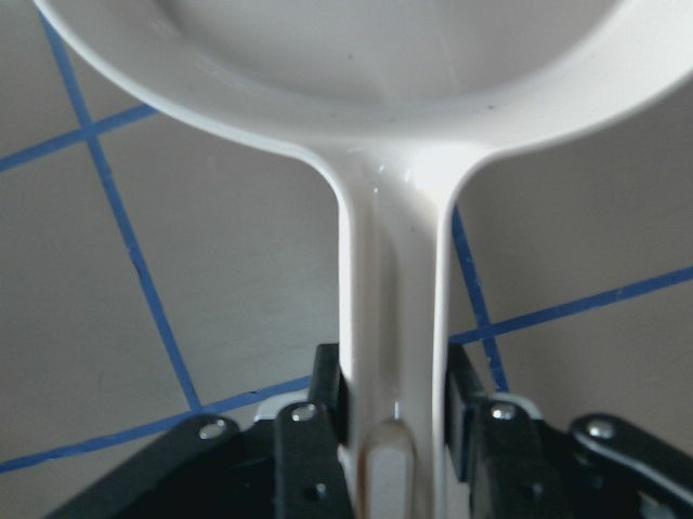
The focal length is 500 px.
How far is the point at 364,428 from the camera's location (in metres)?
0.143

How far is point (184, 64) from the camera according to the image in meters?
0.171

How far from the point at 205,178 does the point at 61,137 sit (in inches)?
4.45

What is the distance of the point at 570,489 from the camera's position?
0.344ft

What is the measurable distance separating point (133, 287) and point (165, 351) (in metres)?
0.055

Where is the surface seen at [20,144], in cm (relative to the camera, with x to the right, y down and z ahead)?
(-24.8, -8.6, 37.4)

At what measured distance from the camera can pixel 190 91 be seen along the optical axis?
0.154 metres

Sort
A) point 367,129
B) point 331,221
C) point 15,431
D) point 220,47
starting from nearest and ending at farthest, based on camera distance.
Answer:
point 367,129 → point 220,47 → point 331,221 → point 15,431

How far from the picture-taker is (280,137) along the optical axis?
147 millimetres

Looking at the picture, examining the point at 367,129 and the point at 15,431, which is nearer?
the point at 367,129

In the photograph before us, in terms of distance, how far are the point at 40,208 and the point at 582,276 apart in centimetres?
40.5

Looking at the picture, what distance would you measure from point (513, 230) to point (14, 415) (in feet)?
1.373

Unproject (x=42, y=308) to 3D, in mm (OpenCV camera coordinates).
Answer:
(-241, 39, 390)

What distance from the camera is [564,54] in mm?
187

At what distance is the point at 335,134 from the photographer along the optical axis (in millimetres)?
157

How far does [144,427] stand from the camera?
396 millimetres

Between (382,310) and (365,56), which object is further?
(365,56)

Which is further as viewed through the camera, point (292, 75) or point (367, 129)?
point (292, 75)

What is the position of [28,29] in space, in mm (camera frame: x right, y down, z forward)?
(-236, -168, 364)

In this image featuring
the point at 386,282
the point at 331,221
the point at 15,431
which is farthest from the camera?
the point at 15,431

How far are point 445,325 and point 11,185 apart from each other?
37.9 cm

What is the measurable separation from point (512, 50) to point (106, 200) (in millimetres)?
309

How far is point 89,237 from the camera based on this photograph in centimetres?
37.9
